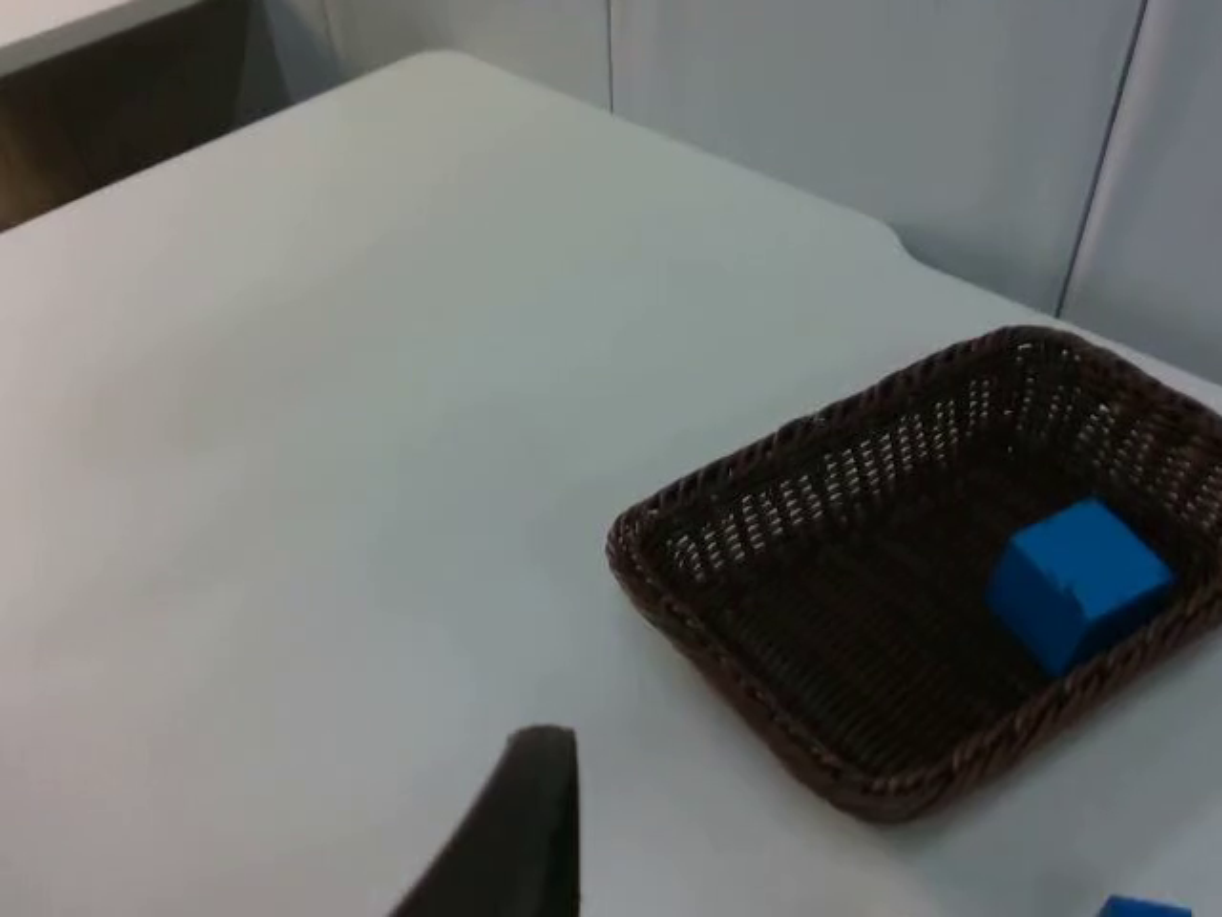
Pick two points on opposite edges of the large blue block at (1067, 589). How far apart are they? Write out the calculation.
True size ≈ 6.7 cm
Endpoints: (1016, 637), (1132, 531)
Apparent size = √((1132 − 1016)² + (637 − 531)²) = 157 px
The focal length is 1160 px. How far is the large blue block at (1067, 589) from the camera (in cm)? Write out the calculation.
Depth = focal length × true size / apparent size = 1160 × 6.7 / 157 = 49.5 cm
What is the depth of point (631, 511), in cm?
53.3
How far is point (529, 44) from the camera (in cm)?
97.5
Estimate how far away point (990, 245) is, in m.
0.772
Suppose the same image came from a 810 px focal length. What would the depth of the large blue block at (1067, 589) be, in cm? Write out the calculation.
Depth = focal length × true size / apparent size = 810 × 6.7 / 157 = 34.6 cm
